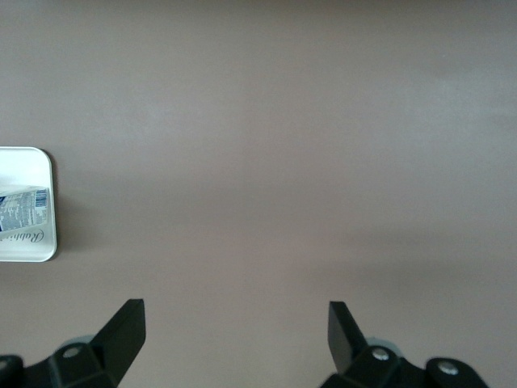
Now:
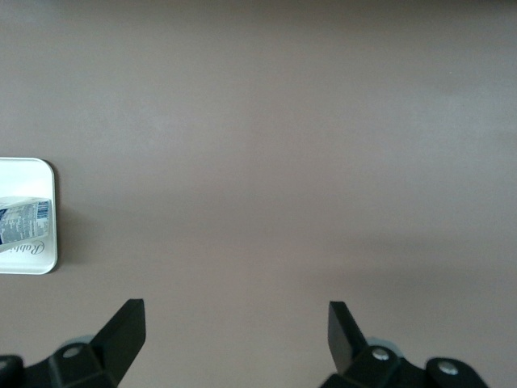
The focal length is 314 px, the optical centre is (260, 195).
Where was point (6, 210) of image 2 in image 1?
[4, 198]
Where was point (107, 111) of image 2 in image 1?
[102, 100]
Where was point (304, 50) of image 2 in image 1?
[297, 35]
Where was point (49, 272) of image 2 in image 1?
[49, 259]
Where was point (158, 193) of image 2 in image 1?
[154, 180]
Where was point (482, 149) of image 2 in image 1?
[475, 132]
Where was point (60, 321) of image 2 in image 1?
[61, 307]
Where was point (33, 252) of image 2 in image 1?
[33, 240]
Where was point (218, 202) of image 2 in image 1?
[214, 188]
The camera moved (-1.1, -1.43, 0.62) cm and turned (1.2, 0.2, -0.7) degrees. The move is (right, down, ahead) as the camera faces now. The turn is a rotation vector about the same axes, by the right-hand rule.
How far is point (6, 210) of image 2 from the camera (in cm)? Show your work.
Match in image 1: (4, 198)
Lens distortion: small
Corrected for the turn = (4, 198) rotated by (-1.2, -0.2, 0.7) degrees = (2, 201)
Disparity in y = 201 - 210 = -9 px, too small to triangulate
Estimated depth ≈ 49.8 cm
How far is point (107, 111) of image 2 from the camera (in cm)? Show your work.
Match in image 1: (102, 100)
Lens distortion: small
Corrected for the turn = (102, 100) rotated by (-1.2, -0.2, 0.7) degrees = (103, 105)
Disparity in y = 105 - 111 = -6 px, too small to triangulate
Estimated depth ≈ 56.7 cm
